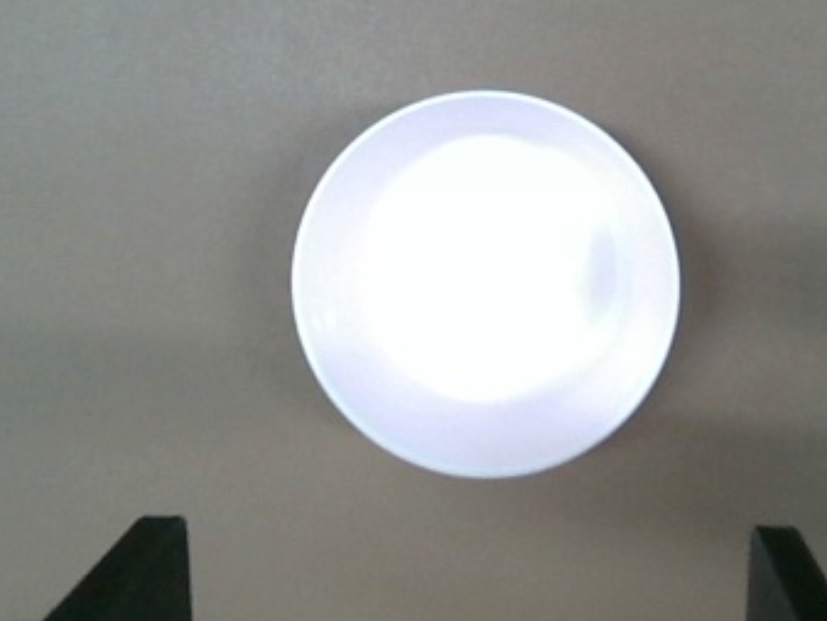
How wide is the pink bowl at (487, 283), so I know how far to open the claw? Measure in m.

0.123 m

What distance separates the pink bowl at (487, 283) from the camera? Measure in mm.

331 mm

